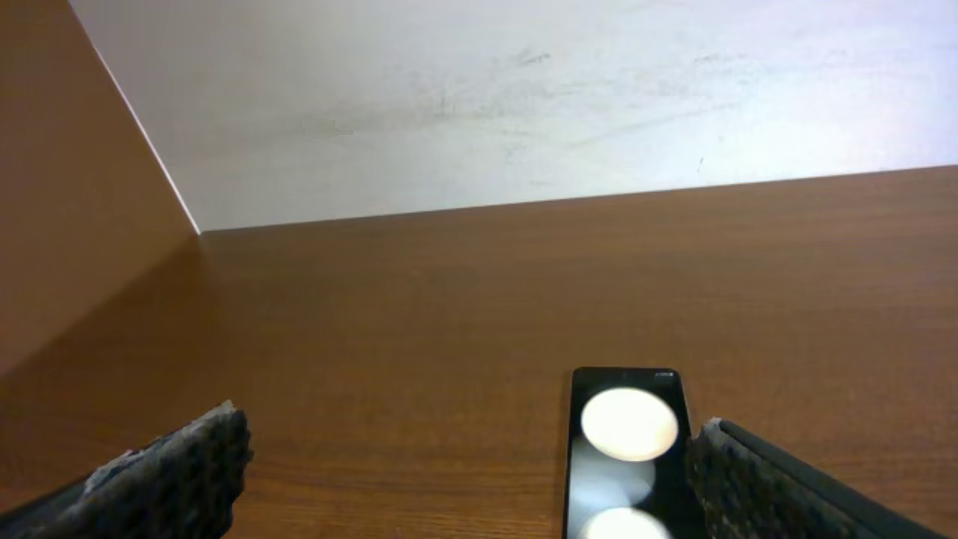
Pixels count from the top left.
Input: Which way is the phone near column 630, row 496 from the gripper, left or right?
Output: Right.
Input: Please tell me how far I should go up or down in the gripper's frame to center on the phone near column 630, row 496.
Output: Down: 0.150 m.
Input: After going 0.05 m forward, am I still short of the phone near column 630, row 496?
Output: Yep.
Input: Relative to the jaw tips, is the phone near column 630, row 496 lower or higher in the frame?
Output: Lower.
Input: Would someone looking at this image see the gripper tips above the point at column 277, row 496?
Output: Yep.
